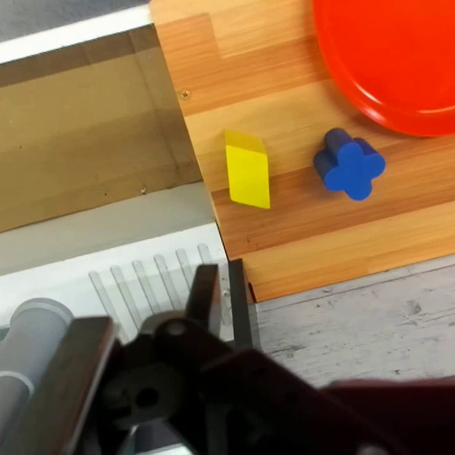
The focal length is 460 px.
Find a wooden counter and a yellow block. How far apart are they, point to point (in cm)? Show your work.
Wooden counter: pixel (420, 184), depth ≈ 36.4 cm
Yellow block: pixel (249, 174), depth ≈ 30.3 cm
Offset across the image ≈ 13.2 cm
Depth offset = 36.4 − 30.3 = 6.1 cm
Distance = √(offset across the image² + depth offset²) = √(13.2² + 6.1²) = 14.5 cm
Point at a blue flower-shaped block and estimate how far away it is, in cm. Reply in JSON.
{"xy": [350, 165], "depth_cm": 30.8}
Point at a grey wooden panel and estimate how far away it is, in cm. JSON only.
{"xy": [382, 329], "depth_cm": 34.2}
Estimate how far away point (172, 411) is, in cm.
11.4
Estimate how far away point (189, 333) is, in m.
0.110
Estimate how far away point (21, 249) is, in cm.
42.5
